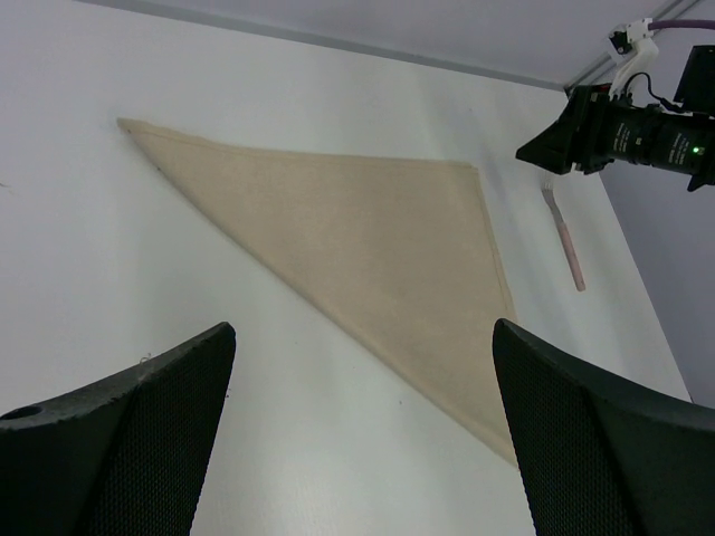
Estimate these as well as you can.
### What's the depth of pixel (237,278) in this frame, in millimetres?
About 453 mm.

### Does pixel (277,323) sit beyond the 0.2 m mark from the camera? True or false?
true

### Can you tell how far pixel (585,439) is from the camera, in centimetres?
Somewhere near 8.5 cm.

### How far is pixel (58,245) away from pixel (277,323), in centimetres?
Approximately 21.2 cm.

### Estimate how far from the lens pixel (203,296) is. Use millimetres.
Close to 433 mm.

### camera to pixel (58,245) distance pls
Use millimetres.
Pixel (58,245) sits about 393 mm away.

